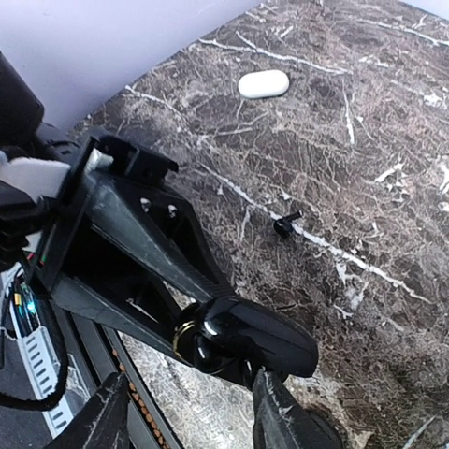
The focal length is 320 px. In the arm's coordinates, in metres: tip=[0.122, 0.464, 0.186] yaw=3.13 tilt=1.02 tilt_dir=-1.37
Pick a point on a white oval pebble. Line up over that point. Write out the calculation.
White oval pebble: at (269, 83)
Spot straight below the gripper: (259, 392)
Gap right in the picture ≈ 0.058 m
Gap up in the picture ≈ 0.343 m
Picture right, in the arm's axes = (cos(yaw), sin(yaw)) = (cos(3.13), sin(3.13)) = (-1.000, 0.012)
Picture up, in the arm's axes = (-sin(yaw), cos(yaw)) = (-0.012, -1.000)
Move = gap right × picture right + gap up × picture up = 0.058 × (-1.000, 0.012) + 0.343 × (-0.012, -1.000) = (-0.062, -0.342) m
Target = tip + move = (0.122, 0.464) + (-0.062, -0.342) = (0.060, 0.122) m
Length of the move = √((-0.062)² + (-0.342)²) = 0.348 m
Lined up before the move (within 0.02 m)? 0.348 ≥ 0.02, so no
